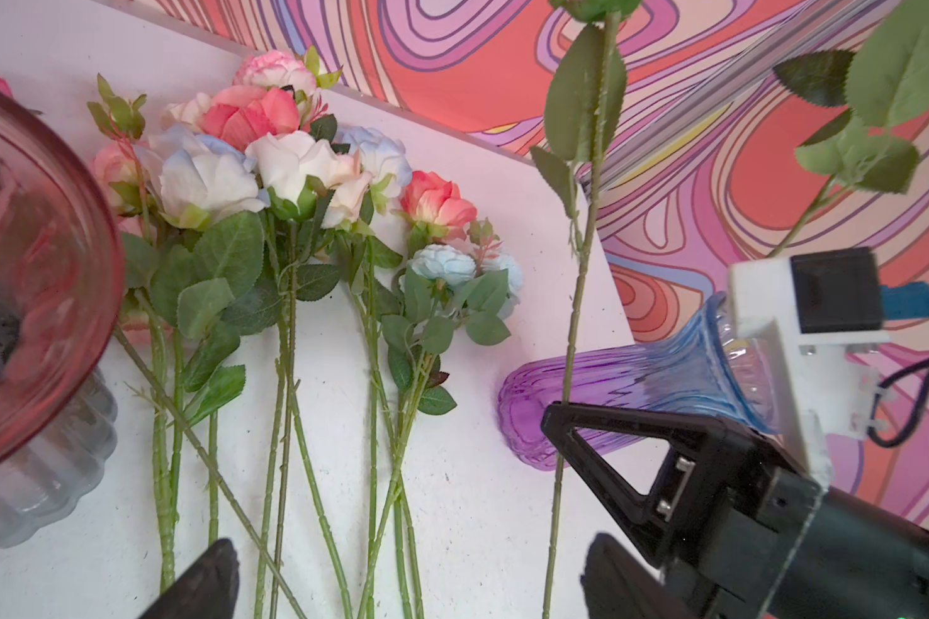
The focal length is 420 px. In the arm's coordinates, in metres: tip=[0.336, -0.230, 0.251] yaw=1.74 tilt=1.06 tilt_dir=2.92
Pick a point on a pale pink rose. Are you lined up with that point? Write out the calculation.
Pale pink rose: pixel (272, 69)
Going straight down, the gripper lands at: (194, 563)
Gap right in the image ≈ -0.025 m (as if seen from straight overhead; perspective puts the point's pixel right of the landing spot)
Gap up in the image ≈ 0.348 m
Image right, in the arm's axes = (cos(yaw), sin(yaw)) = (cos(1.74), sin(1.74)) = (-0.168, 0.986)
Image up, in the arm's axes = (-sin(yaw), cos(yaw)) = (-0.986, -0.168)
Move = gap right × image right + gap up × image up = -0.025 × (-0.168, 0.986) + 0.348 × (-0.986, -0.168) = (-0.339, -0.083) m
New position = tip + move = (0.336, -0.230) + (-0.339, -0.083) = (-0.003, -0.313) m
Distance to move = √((-0.339)² + (-0.083)²) = 0.349 m
Lined up (within 0.02 m)? 0.349 ≥ 0.02, so no
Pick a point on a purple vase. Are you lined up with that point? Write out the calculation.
Purple vase: pixel (696, 373)
Going straight down, the gripper lands at: (194, 563)
Gap right in the image ≈ 0.267 m
Gap up in the image ≈ 0.109 m
Image right, in the arm's axes = (cos(yaw), sin(yaw)) = (cos(1.74), sin(1.74)) = (-0.168, 0.986)
Image up, in the arm's axes = (-sin(yaw), cos(yaw)) = (-0.986, -0.168)
Move = gap right × image right + gap up × image up = 0.267 × (-0.168, 0.986) + 0.109 × (-0.986, -0.168) = (-0.152, 0.245) m
New position = tip + move = (0.336, -0.230) + (-0.152, 0.245) = (0.184, 0.015) m
Distance to move = √((-0.152)² + 0.245²) = 0.288 m
Lined up (within 0.02 m)? 0.288 ≥ 0.02, so no
